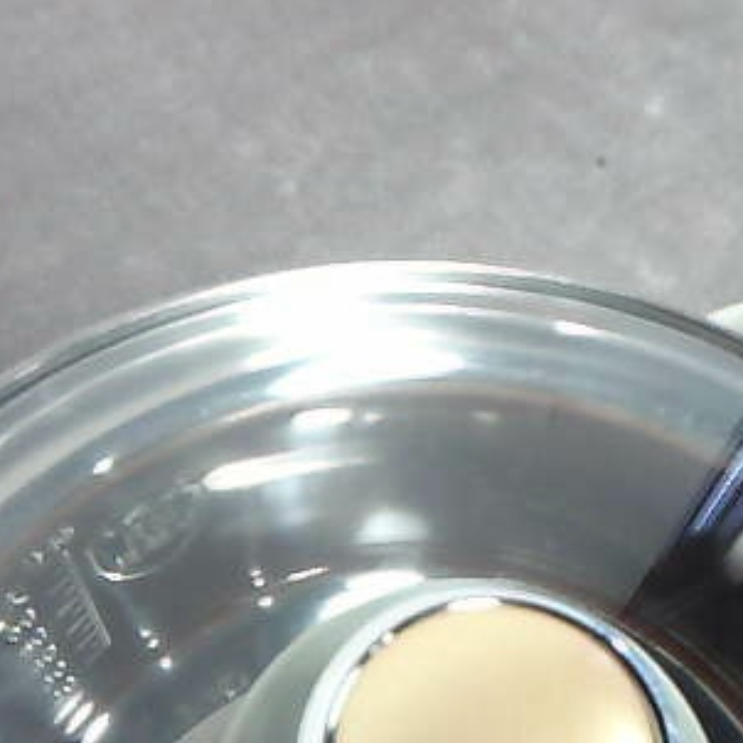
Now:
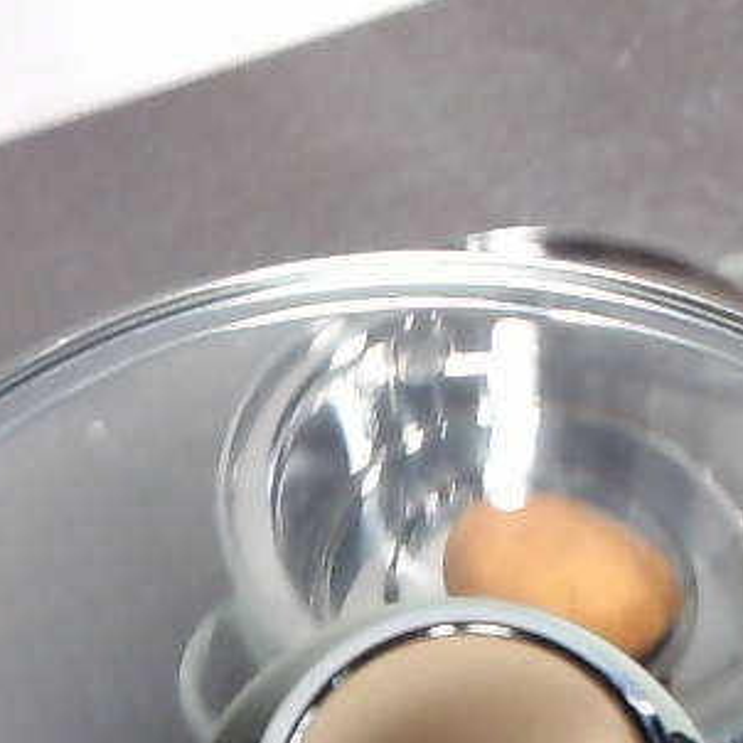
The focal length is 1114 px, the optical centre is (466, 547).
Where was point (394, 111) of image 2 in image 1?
[49, 14]
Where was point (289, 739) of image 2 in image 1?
moved
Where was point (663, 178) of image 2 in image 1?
[488, 113]
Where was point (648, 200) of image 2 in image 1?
[472, 150]
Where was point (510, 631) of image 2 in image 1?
moved
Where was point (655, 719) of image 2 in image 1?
moved
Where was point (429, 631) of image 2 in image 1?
moved
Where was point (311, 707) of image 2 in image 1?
moved
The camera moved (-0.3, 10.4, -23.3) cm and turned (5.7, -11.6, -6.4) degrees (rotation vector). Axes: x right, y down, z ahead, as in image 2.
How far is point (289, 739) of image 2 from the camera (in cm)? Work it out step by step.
Same point in image 1: it moved, so can't triangulate
Estimated depth ≈ 11.1 cm
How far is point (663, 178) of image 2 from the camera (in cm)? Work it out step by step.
Same point in image 1: (488, 113)
Lens distortion: small
With the camera's turn undone = (488, 113) rotated by (-5.7, 11.6, 6.4) degrees = (755, 244)
Parallax in x = 755 - 663 = 92 px
Pixels from centre = 755 - 466 = 289 px
Depth = (focal length * move right - pixels from centre * move ahead) / parallax = (1114 * (-0.3) - 289 * (-23.3)) / 92 = (-334.2 - (-6733.7)) / 92 = 6399.5 / 92 = 69.6 cm
